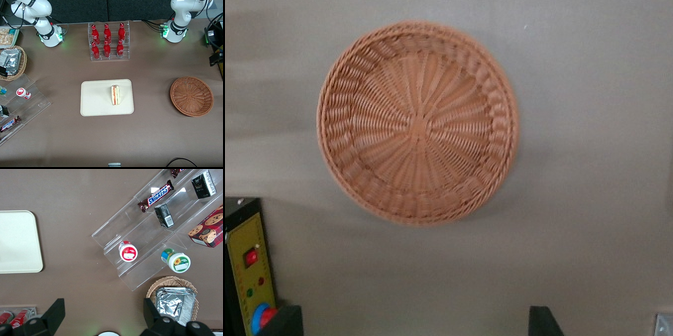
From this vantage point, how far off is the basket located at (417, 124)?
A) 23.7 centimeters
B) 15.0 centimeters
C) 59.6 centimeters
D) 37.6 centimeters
C

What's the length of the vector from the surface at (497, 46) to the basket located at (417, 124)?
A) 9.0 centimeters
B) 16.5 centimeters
B

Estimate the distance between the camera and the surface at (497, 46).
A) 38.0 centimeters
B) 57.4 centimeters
B

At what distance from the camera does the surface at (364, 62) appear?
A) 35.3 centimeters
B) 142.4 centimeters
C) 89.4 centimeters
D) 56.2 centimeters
D

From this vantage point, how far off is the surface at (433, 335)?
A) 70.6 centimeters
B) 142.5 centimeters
A

